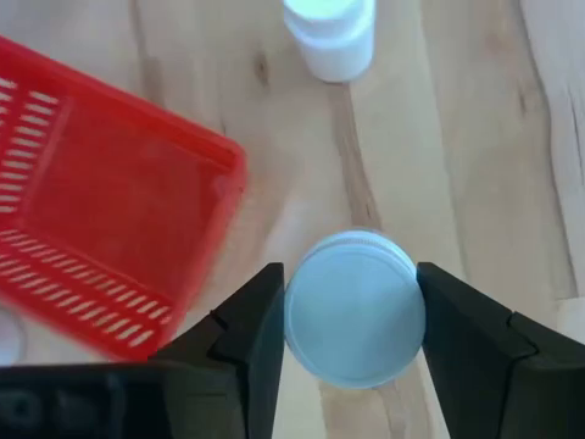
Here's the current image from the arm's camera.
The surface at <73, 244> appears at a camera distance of 249 millimetres.
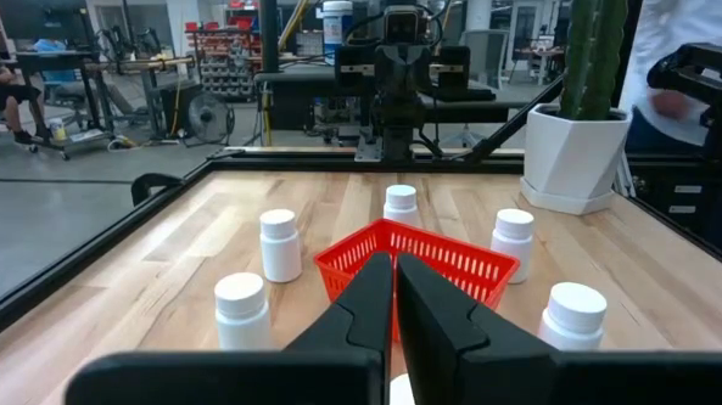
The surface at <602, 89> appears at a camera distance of 502 millimetres.
